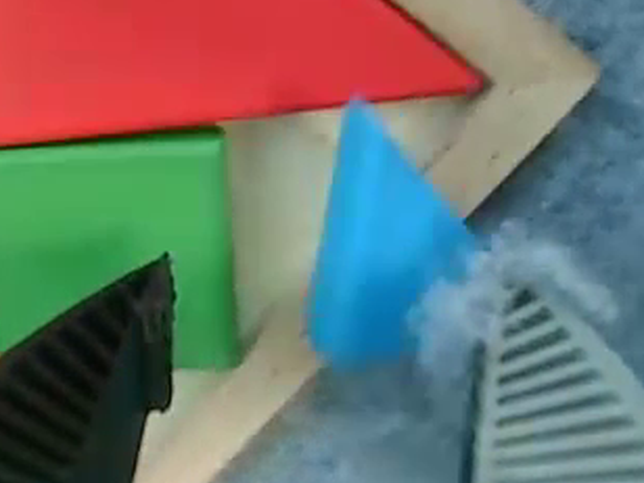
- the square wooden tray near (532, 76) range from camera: 12.5cm.
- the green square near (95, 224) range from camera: 13.1cm.
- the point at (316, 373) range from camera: 15.2cm.
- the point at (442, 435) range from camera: 15.6cm.
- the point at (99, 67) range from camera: 12.0cm.
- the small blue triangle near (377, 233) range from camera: 11.5cm.
